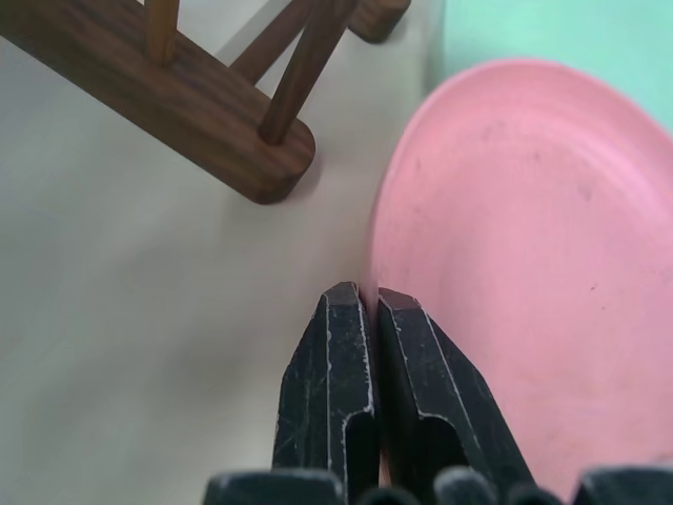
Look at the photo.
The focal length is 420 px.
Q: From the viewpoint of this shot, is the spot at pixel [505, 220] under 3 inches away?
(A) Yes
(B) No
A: B
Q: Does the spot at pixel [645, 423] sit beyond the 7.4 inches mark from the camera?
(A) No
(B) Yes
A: A
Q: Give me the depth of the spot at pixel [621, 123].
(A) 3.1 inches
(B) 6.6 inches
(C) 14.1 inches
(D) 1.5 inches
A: B
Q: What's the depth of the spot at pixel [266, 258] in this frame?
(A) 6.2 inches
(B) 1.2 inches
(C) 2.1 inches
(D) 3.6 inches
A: A
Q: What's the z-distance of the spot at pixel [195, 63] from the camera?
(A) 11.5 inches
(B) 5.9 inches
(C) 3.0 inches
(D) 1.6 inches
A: B
